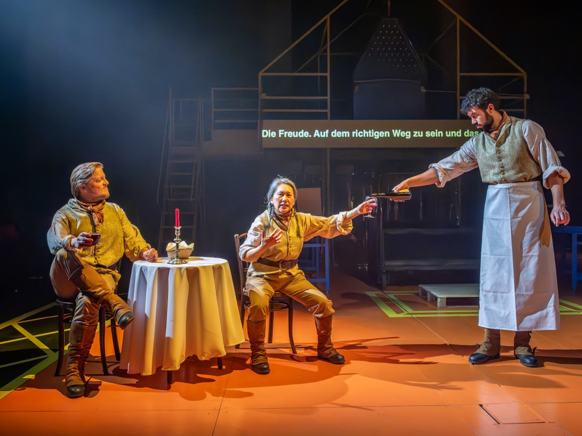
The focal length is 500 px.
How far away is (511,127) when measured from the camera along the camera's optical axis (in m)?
3.07

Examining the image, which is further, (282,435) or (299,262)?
(299,262)

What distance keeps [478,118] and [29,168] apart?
18.2 ft

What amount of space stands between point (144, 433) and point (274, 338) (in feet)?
6.01

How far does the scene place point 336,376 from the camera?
2.96 m

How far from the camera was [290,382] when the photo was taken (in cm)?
285

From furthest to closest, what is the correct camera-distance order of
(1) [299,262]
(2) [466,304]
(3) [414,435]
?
1. (1) [299,262]
2. (2) [466,304]
3. (3) [414,435]

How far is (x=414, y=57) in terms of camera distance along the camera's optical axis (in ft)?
30.6

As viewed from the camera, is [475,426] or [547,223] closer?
[475,426]

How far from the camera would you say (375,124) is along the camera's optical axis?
7829 mm

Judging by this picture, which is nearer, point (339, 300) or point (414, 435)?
point (414, 435)

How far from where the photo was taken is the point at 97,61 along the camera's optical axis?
24.0 ft

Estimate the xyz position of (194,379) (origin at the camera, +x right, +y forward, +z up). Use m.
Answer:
(-0.56, 2.93, -0.95)

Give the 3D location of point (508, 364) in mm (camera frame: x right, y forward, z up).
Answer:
(1369, 3105, -925)

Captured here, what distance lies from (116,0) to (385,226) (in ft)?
17.3

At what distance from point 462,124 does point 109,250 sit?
6250mm

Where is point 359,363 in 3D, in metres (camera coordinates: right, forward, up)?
(0.44, 3.22, -0.94)

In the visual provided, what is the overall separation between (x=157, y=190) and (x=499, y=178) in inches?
262

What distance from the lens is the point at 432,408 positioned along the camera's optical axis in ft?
7.98

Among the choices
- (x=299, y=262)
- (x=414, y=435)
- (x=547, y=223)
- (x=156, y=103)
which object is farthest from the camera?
(x=156, y=103)

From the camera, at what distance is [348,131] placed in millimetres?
7770

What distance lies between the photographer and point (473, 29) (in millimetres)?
7567

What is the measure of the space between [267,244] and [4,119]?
4605 millimetres
